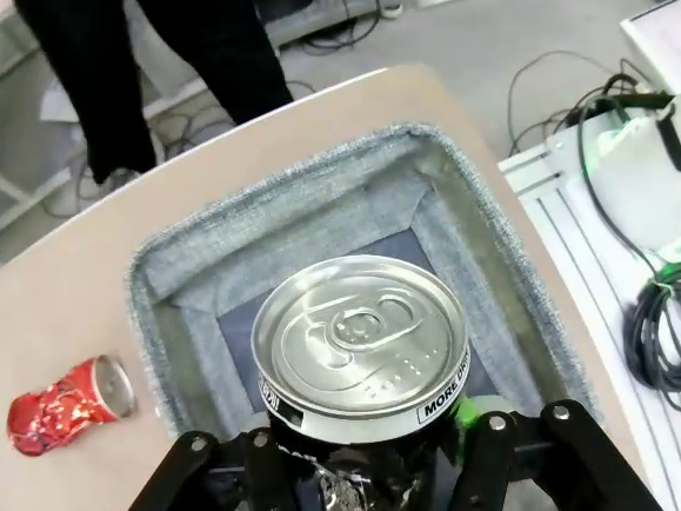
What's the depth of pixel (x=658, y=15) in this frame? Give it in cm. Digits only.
44.0
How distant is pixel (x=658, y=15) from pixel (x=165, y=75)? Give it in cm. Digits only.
130.6
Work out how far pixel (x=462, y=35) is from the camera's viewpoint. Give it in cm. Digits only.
136.5
